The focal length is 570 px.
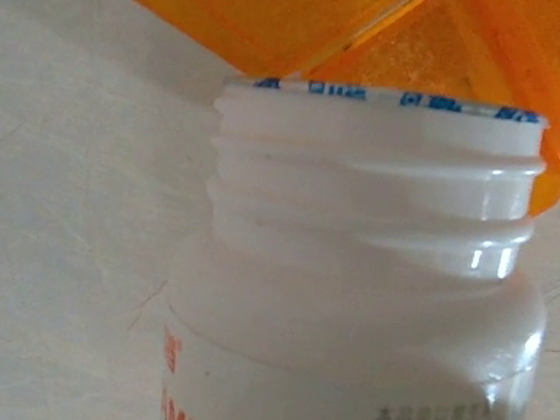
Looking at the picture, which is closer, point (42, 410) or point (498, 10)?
point (498, 10)

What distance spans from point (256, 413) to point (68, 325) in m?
0.082

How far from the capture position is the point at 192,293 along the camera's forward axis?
0.066 meters

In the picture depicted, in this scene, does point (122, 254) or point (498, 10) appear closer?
point (498, 10)

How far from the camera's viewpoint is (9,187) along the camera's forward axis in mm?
112

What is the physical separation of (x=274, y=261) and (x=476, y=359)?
24 mm

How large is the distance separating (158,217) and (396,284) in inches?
2.63

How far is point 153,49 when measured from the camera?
99 millimetres

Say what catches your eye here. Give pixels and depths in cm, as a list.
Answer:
- uncapped vitamin bottle (357,348): 5.7 cm

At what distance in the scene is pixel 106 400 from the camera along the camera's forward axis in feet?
0.459

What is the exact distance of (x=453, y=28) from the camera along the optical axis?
7.6cm

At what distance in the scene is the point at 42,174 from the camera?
4.36 inches

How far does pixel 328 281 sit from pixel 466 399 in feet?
0.063

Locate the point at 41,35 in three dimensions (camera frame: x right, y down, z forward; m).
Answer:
(-0.039, -0.029, 0.099)

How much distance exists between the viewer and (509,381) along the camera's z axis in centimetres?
6.1

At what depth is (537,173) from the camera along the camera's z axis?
2.52 inches

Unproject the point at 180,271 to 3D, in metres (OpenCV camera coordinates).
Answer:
(-0.012, 0.007, 0.069)
